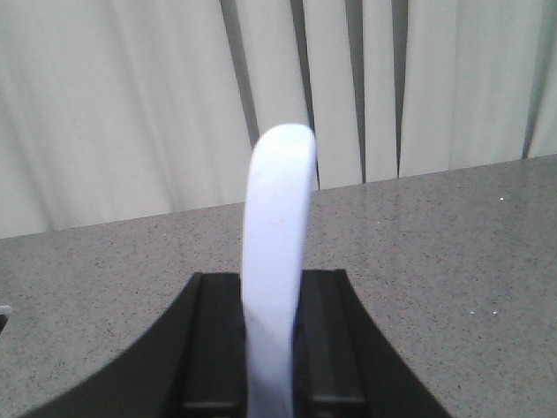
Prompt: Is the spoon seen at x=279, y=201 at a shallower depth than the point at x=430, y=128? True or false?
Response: true

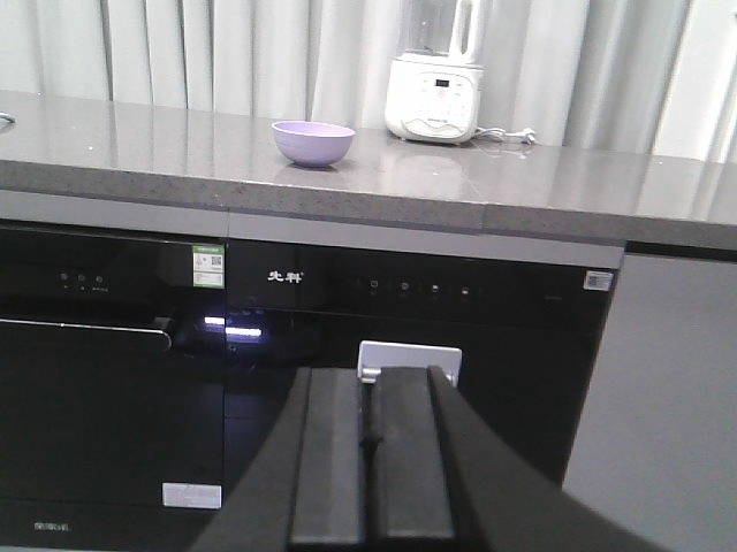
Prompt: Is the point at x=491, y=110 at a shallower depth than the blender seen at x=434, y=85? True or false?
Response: false

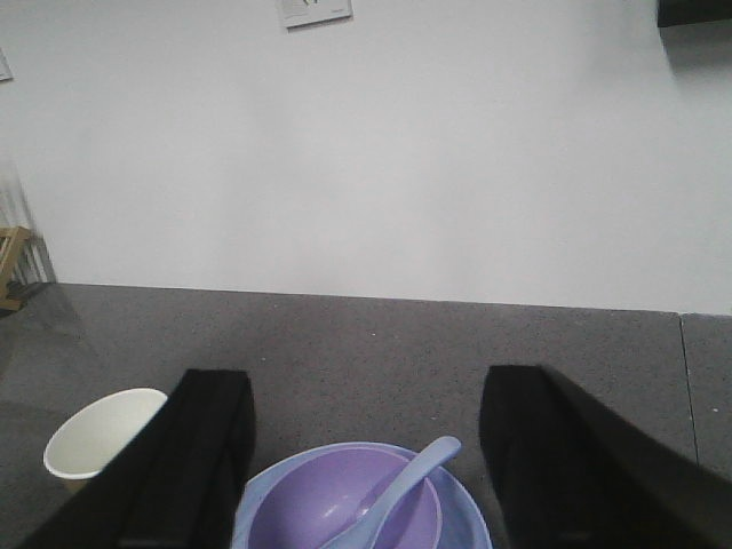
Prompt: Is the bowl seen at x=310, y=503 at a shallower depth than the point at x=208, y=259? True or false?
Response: true

